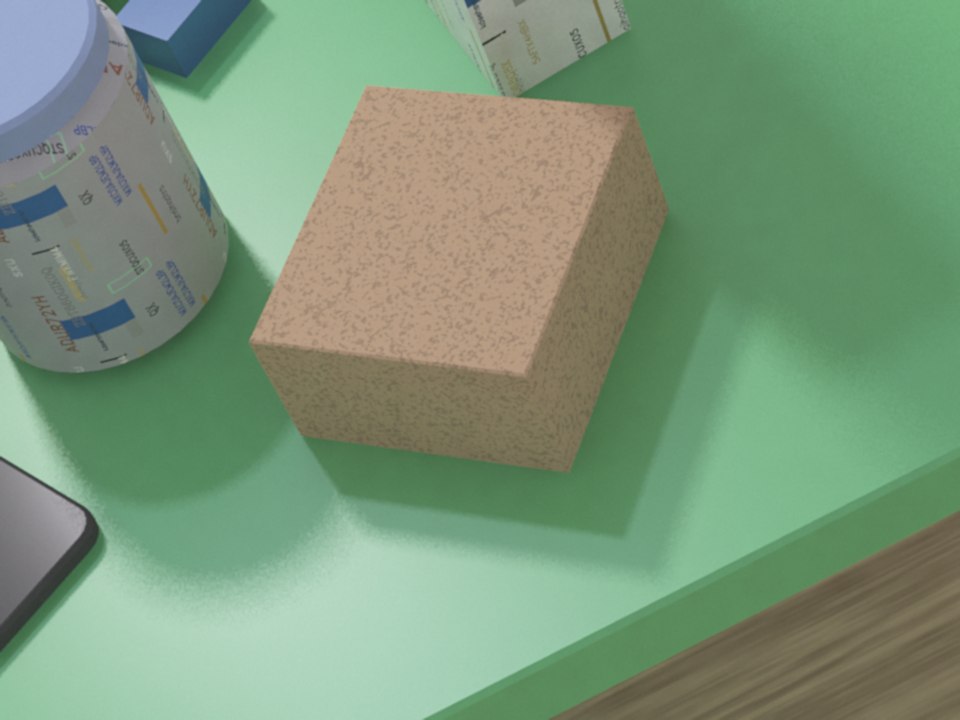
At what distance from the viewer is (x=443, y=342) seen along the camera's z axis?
90.1 centimetres

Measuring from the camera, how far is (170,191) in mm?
972

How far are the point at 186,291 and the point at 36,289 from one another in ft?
0.179

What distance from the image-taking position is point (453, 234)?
927 mm

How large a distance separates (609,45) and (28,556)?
0.272 metres

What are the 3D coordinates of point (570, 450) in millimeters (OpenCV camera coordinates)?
(29, 29, 923)

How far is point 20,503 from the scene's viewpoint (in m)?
0.970

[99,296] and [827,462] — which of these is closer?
[827,462]

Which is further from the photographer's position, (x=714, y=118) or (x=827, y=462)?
(x=714, y=118)

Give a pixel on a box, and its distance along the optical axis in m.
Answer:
(464, 276), 0.915 m

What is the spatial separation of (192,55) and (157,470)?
0.184 meters

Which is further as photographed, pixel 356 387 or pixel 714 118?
pixel 714 118

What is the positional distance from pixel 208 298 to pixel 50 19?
120 millimetres

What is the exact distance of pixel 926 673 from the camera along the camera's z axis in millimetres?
1791

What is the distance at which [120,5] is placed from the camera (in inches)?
43.94

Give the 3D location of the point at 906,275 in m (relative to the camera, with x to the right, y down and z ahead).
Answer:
(0.136, -0.027, 0.935)

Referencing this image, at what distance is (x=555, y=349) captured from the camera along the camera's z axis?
0.903 m

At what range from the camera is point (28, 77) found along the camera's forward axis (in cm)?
92.2
